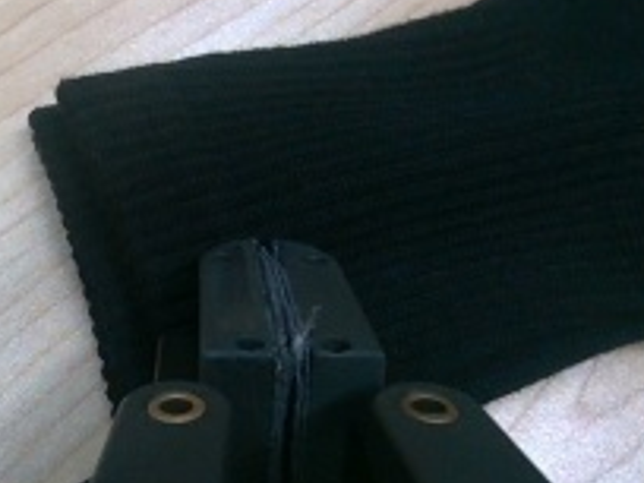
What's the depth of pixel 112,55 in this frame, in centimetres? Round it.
14 centimetres from the camera.
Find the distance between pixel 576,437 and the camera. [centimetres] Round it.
12 centimetres from the camera.
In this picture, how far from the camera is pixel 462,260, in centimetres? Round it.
Maybe 11 centimetres.
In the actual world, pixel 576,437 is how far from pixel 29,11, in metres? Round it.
About 0.13 metres, straight-line.
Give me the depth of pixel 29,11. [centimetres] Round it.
13 centimetres from the camera.
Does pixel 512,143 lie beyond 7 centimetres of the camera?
yep
